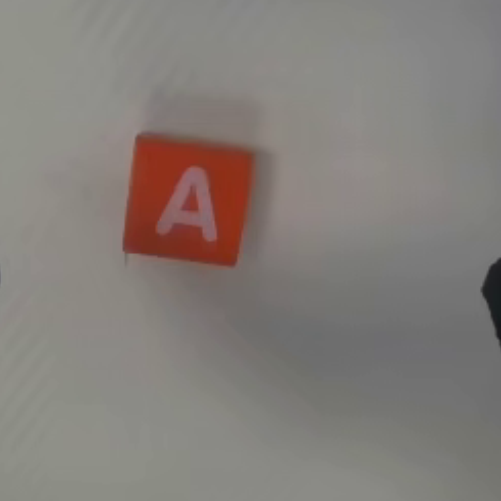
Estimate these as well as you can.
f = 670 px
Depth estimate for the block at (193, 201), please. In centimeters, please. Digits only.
17
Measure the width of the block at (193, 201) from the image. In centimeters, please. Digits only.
3
